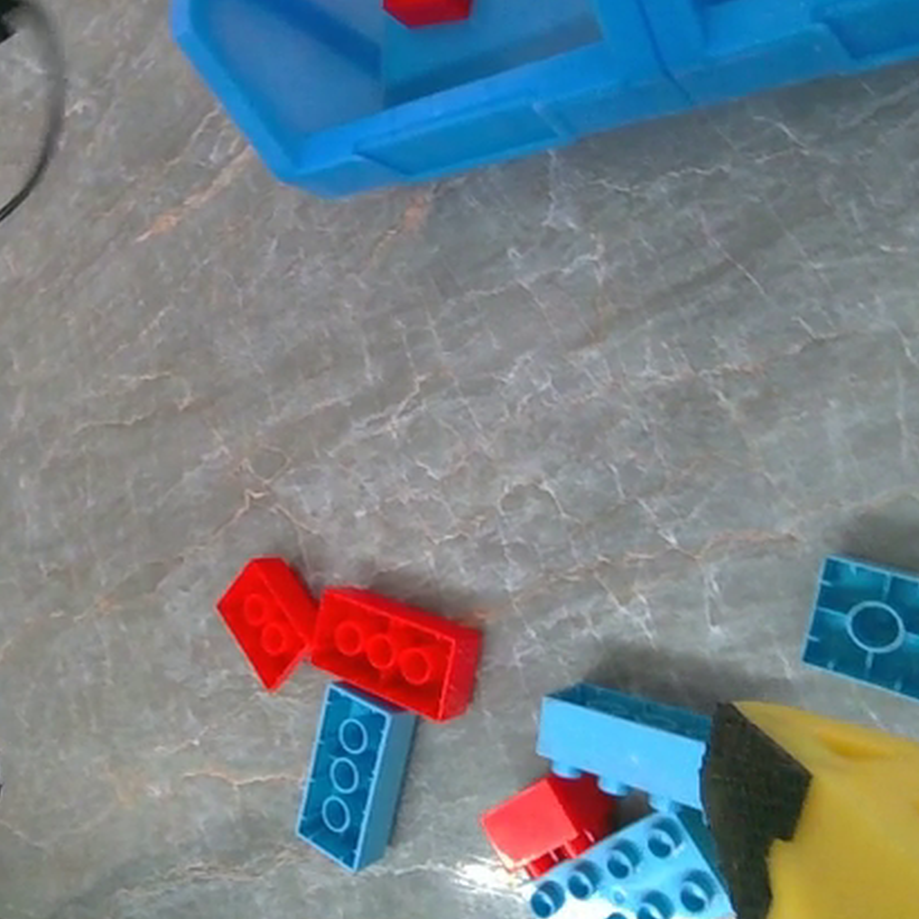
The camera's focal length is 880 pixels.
In the camera image, does the blue square brick at 879,626 fail to be on the gripper's left?
A) yes
B) no
A) yes
If the blue square brick at 879,626 slid into the light blue brick at 644,745, which way would the light blue brick at 644,745 get knocked from the camera's view, left or right?
A) left
B) right
A) left
